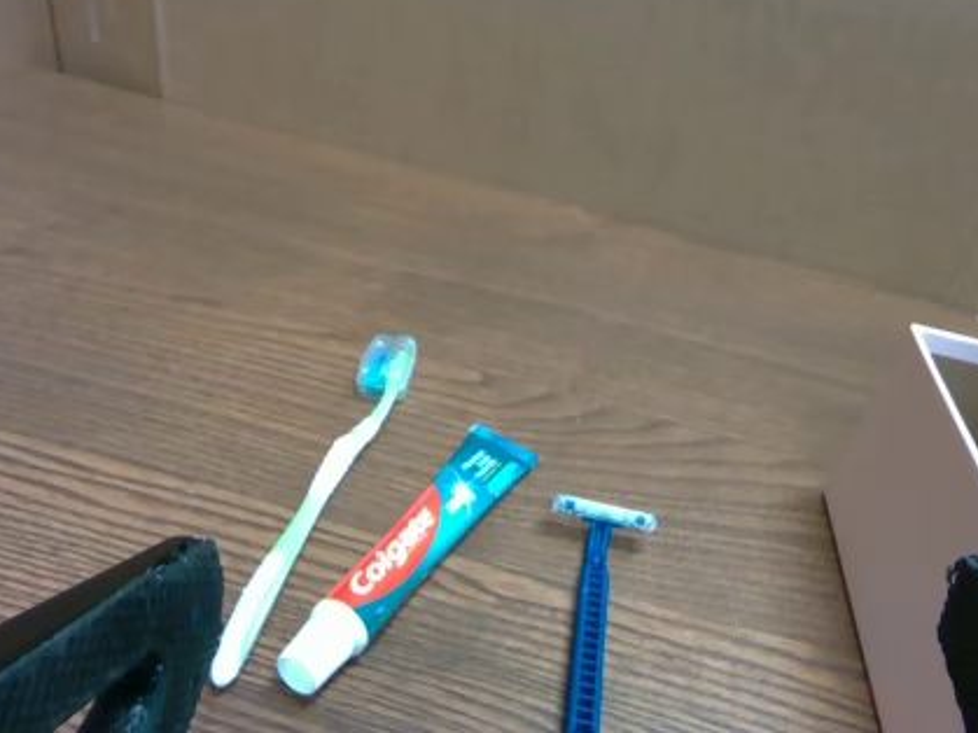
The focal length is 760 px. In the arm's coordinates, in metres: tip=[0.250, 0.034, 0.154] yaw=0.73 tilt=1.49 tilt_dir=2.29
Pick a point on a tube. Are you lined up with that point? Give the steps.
Tube: pixel (491, 463)
Where the gripper would land if lowered straight down: below the image
Error right in the image ~ -0.004 m
Error up in the image ~ 0.191 m
Image right, in the arm's axes = (cos(yaw), sin(yaw)) = (cos(0.73), sin(0.73)) = (0.745, 0.667)
Image up, in the arm's axes = (-sin(yaw), cos(yaw)) = (-0.667, 0.745)
Move = error right * image right + error up * image up = -0.004 * (0.745, 0.667) + 0.191 * (-0.667, 0.745) = (-0.130, 0.140) m
New position = tip + move = (0.250, 0.034) + (-0.130, 0.140) = (0.120, 0.174) m
Length of the move = sqrt((-0.130)**2 + 0.140**2) = 0.191 m
Lined up (within 0.02 m)? 0.191 >= 0.02, so no
